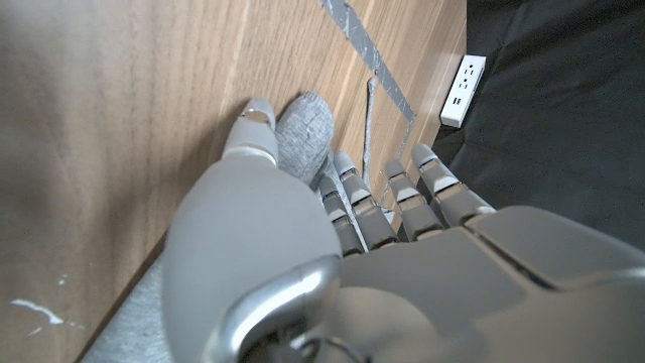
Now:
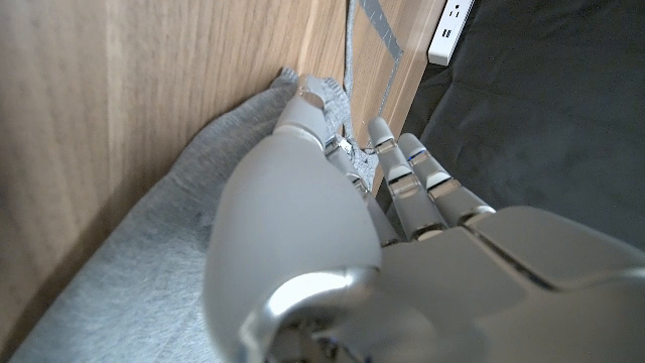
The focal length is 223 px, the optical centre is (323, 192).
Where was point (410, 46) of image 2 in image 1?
[423, 111]
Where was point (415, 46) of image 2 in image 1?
[428, 111]
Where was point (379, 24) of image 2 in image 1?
[394, 95]
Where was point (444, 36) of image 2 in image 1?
[455, 103]
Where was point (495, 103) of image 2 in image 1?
[507, 163]
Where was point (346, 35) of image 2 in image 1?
[367, 103]
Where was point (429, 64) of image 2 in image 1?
[442, 125]
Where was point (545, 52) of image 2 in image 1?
[551, 121]
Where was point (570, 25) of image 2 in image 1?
[572, 99]
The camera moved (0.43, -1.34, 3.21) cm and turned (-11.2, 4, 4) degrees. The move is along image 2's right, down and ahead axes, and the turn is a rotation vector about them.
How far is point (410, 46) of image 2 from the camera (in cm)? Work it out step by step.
Same point in image 1: (423, 111)
Lens distortion: small, but non-square pixels can throw off triangulation
Estimated depth ≈ 37.6 cm
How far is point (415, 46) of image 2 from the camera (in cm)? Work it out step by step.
Same point in image 1: (428, 111)
Lens distortion: small, but non-square pixels can throw off triangulation
Estimated depth ≈ 40.6 cm
